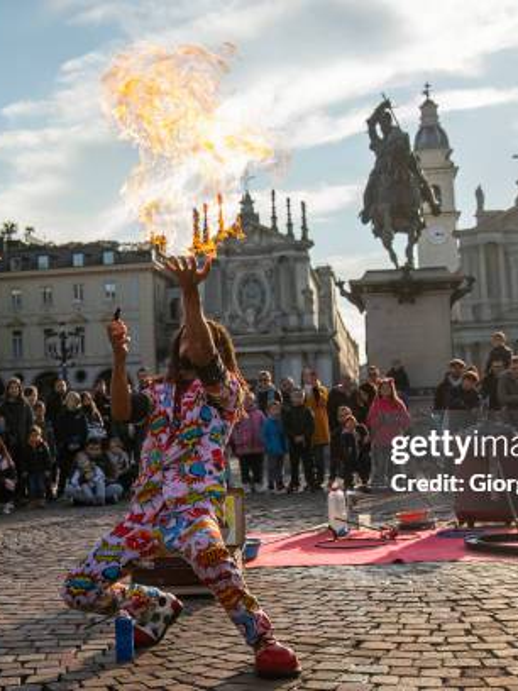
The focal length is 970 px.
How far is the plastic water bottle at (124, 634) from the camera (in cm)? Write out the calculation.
Edge pixels: (123, 612), (125, 663)
True size ≈ 27.2 cm
Apparent size = √((125 − 123)² + (663 − 612)²) = 51 px
Depth = focal length × true size / apparent size = 970 × 27.2 / 51 = 517.3 cm
